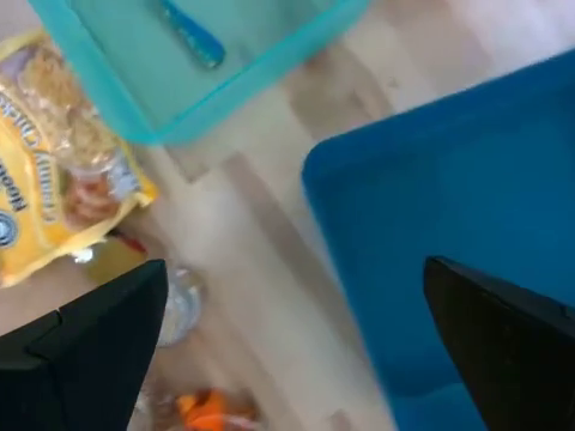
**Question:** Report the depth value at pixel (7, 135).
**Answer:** 224 millimetres, roughly.

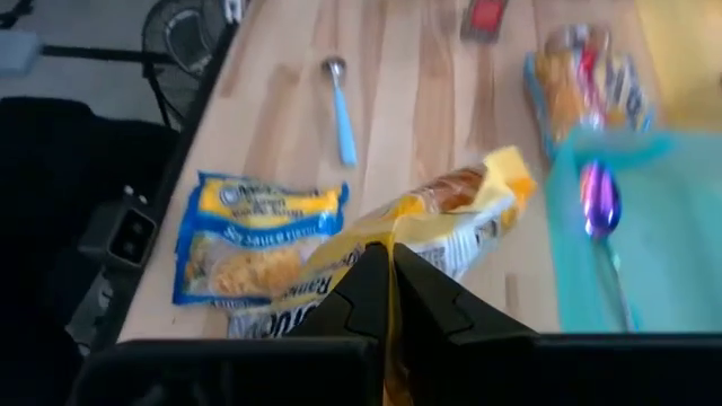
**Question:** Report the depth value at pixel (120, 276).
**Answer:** 321 millimetres, roughly.

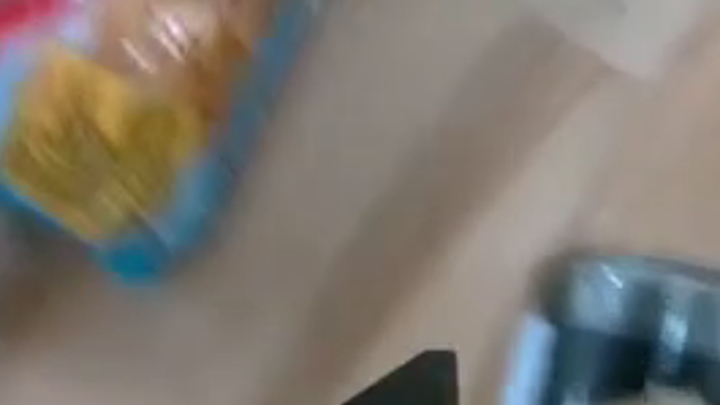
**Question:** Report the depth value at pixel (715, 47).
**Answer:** 227 millimetres, roughly.

